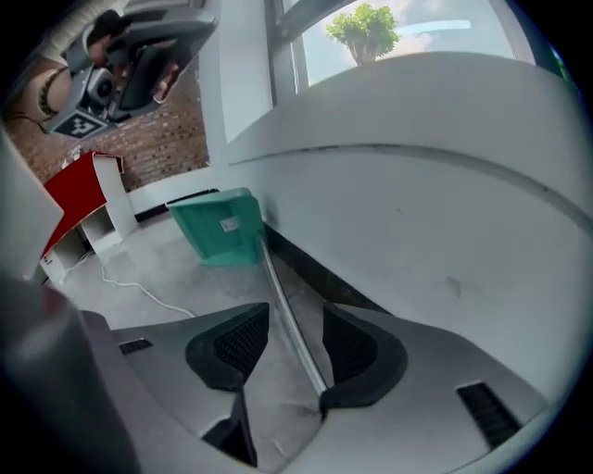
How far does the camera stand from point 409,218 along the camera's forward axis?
10.9 cm

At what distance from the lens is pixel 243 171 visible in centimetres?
45.1

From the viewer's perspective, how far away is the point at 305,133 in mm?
173

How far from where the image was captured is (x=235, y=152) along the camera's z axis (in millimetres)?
458

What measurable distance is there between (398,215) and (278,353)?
0.834ft

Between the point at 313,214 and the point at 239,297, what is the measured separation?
23.8cm

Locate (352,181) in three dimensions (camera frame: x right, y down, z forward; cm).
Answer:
(6.4, -5.9, 14.7)

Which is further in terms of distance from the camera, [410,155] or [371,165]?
[371,165]

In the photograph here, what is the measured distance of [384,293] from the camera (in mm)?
153

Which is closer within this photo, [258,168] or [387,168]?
[387,168]

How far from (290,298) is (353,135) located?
29.0 cm

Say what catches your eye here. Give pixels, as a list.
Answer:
- handle (275, 277)
- curved white wall (446, 214)
- pan (222, 228)

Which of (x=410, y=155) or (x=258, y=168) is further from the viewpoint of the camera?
(x=258, y=168)

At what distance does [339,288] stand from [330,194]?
6.01 inches

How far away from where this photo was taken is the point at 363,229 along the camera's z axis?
0.511 feet

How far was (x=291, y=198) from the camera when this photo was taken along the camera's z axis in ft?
0.849

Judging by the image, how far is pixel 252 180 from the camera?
15.74 inches

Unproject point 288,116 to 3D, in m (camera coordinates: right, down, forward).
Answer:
(-0.012, -0.188, 0.183)
